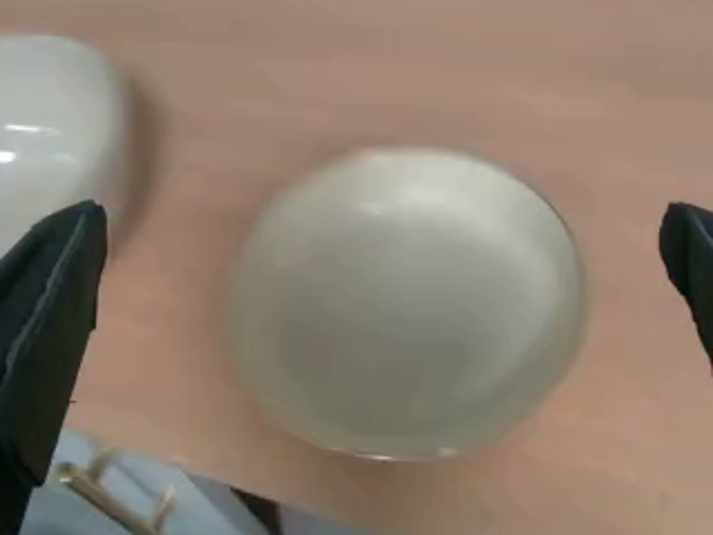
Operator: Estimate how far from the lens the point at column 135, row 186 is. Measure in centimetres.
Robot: 38.2 centimetres.
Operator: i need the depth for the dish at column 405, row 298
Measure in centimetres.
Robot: 31.5 centimetres.
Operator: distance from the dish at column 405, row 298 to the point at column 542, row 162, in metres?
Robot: 0.096 metres.
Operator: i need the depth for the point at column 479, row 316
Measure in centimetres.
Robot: 30.4 centimetres.
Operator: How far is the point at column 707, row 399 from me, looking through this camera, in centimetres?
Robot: 27.1 centimetres.
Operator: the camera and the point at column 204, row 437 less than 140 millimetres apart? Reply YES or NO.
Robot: NO.
